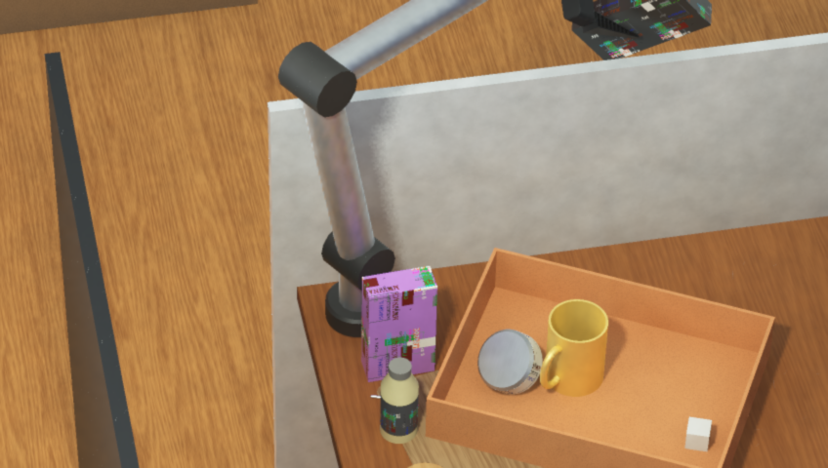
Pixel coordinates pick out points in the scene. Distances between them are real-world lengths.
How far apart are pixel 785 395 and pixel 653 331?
208 millimetres

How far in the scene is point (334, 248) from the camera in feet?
14.62

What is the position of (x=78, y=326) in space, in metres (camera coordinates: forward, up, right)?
(4.260, -0.120, -0.435)

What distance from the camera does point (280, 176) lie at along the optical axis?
4648 millimetres

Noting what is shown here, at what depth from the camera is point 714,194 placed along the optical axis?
485.3 centimetres

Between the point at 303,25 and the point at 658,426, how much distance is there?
1.90 metres

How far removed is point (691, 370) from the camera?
4.49m

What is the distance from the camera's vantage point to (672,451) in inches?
172.67

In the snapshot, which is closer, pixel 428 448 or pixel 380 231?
pixel 428 448

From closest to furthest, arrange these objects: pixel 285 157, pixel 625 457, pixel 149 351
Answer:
pixel 625 457
pixel 285 157
pixel 149 351

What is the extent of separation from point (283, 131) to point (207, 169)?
127.5cm

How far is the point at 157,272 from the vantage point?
5664 millimetres

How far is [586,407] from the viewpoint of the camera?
14.568 feet

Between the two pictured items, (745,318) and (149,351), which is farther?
(149,351)

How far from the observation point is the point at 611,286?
4.52m

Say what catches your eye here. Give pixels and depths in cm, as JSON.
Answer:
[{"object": "bottle", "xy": [398, 403], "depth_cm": 433.4}, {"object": "box", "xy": [398, 321], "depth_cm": 439.8}]

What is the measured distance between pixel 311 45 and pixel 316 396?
946 mm

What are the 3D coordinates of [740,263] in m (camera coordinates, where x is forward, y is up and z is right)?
(4.643, -0.042, 0.462)
